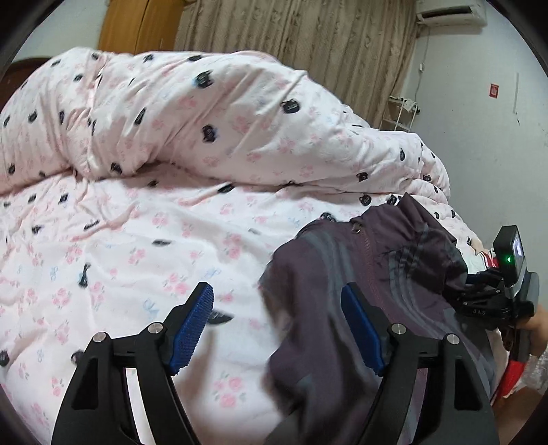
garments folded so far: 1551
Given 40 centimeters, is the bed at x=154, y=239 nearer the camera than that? yes
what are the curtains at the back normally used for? Curtains are normally used to cover a window, blocking light and giving privacy.
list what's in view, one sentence A bed with white and pink patterned bedding, a dark garment, curtains, a pale wall, black gripper fingers at the bottom edge, and a hand holding a black device on the right.
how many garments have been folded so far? 1551 garments have been folded so far.
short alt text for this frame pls Dark garment spread on a patterned bed
